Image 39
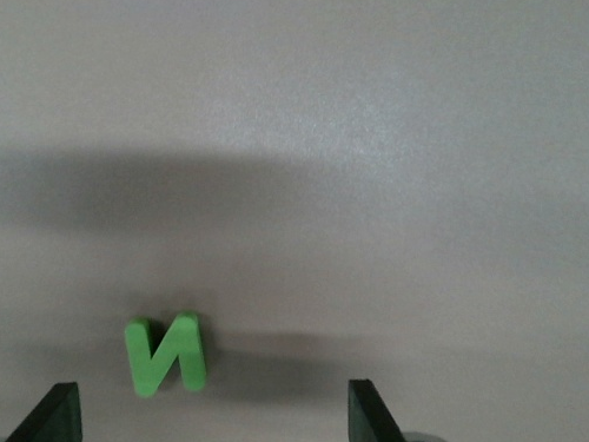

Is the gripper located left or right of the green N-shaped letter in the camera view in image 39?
Right.
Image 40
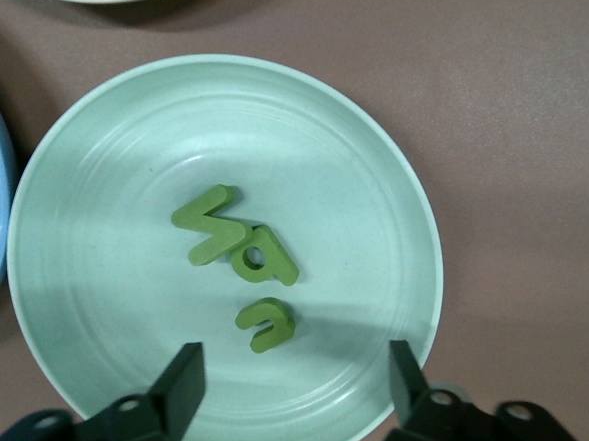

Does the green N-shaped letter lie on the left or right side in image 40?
Left.
